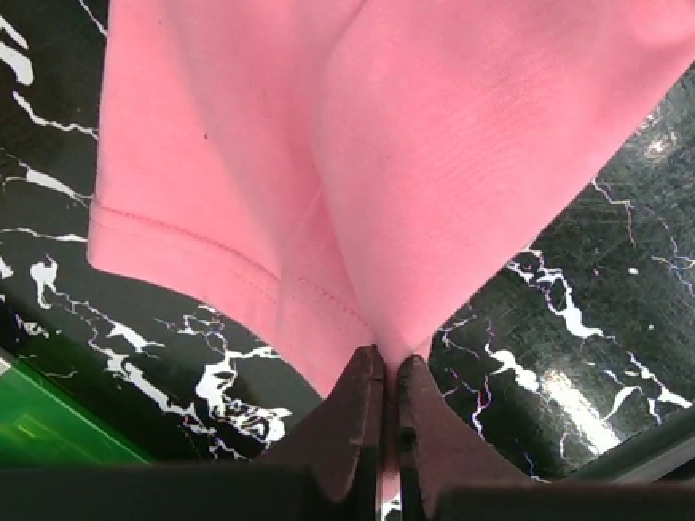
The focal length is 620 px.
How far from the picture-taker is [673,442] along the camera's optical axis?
0.281 metres

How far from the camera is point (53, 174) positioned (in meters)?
0.228

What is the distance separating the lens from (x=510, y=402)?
27.1 centimetres

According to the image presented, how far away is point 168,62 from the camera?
17.7 centimetres

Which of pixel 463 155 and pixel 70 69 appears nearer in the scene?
pixel 463 155

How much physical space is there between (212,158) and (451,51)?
7.8cm

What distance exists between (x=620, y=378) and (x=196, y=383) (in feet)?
0.606

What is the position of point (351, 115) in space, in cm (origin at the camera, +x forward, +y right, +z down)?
(14.8, 0.1, -3.4)

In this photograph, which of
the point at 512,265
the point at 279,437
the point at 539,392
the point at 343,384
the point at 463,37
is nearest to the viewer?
the point at 279,437

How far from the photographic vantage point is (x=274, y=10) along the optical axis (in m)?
0.163

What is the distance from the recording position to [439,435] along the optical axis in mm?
86

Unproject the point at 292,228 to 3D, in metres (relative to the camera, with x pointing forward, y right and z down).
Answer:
(0.183, -0.016, -0.009)

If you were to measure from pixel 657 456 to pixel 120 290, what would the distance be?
255mm

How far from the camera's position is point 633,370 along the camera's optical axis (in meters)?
0.261

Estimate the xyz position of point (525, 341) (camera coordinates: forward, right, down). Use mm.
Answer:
(256, 75, 34)

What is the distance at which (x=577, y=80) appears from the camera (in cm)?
14.5

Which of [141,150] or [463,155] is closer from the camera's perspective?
[463,155]

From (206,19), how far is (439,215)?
0.081 m

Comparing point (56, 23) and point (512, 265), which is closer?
point (56, 23)

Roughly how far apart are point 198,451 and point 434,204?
0.196 metres

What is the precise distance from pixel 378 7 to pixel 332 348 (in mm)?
90

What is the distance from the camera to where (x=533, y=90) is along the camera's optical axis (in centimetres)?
14.3

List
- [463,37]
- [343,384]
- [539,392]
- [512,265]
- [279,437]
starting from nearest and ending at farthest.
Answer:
[279,437] → [343,384] → [463,37] → [512,265] → [539,392]
